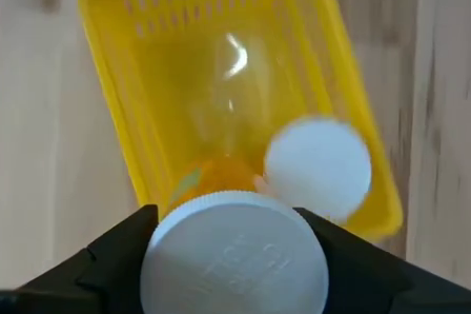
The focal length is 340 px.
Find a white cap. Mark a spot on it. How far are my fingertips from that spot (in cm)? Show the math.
Where the fingertips would meet: pixel (229, 226), depth ≈ 11.0 cm
White cap: pixel (236, 275), depth ≈ 7.8 cm
Ahead = object depth - fingertip depth = 7.8 - 11.0 = -3.2 cm
Right of the fingertips ≈ -0.1 cm
Down from the fingertips ≈ 0.6 cm
Distance = √(ahead² + right² + down²) = √((-3.2)² + (-0.1)² + 0.6²) = 3.3 cm
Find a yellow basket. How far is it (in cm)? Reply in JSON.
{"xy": [172, 24], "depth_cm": 19.9}
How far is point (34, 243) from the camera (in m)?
0.214
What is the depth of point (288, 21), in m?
0.190
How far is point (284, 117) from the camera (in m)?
0.210
